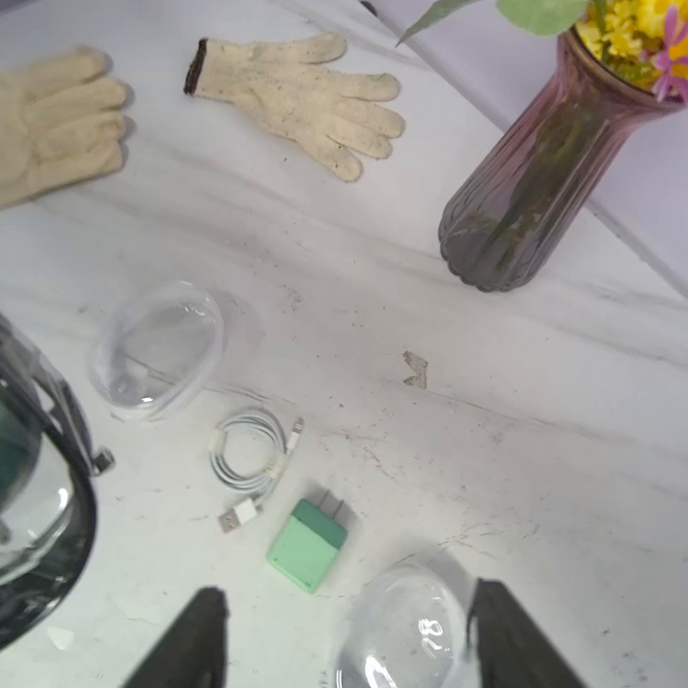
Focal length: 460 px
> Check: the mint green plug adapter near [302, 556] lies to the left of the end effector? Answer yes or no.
Yes
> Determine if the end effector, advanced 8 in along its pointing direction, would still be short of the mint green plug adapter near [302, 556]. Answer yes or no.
No
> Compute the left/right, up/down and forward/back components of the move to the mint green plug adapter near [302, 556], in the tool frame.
Left 1.2 in / down 6.6 in / forward 6.2 in
